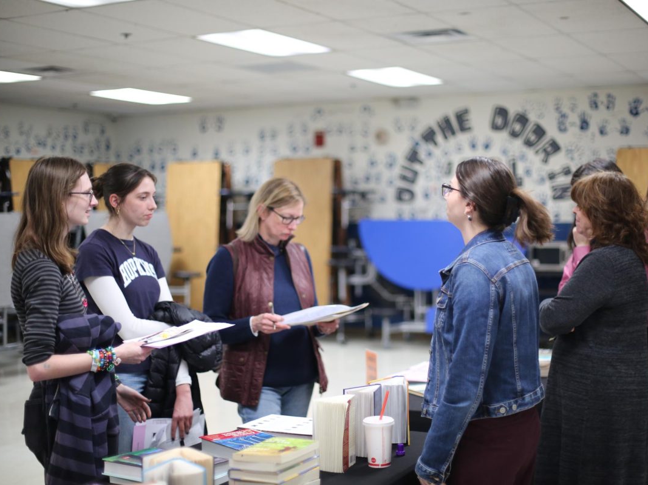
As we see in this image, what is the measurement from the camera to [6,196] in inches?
351

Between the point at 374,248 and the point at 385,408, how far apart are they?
6158mm

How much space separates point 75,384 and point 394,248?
6257mm

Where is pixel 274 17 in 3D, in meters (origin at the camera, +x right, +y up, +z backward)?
(-0.35, 1.57, -5.14)

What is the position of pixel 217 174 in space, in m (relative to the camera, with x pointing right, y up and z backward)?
(-1.41, 0.91, -9.78)

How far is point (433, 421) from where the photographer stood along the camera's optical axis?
1.88 meters

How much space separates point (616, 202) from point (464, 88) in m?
6.05

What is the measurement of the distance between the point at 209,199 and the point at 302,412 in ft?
23.2

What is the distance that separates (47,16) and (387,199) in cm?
498

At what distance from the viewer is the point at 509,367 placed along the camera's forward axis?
1919 mm

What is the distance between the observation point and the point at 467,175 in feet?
6.53

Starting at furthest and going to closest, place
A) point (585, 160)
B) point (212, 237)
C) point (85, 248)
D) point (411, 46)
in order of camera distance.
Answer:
point (212, 237)
point (585, 160)
point (411, 46)
point (85, 248)

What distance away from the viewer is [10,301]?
6842 millimetres

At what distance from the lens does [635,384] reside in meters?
2.34

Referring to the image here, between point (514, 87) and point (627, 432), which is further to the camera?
point (514, 87)

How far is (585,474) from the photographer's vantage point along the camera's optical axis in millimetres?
2376

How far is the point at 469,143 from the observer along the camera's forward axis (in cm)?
866

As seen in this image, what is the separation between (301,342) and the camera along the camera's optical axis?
2988 millimetres

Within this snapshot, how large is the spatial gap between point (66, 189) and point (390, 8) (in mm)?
3247

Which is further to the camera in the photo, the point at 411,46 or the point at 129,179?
the point at 411,46

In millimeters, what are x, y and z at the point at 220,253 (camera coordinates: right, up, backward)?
(-415, -45, -2953)

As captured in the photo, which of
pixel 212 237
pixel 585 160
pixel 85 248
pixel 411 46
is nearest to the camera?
pixel 85 248
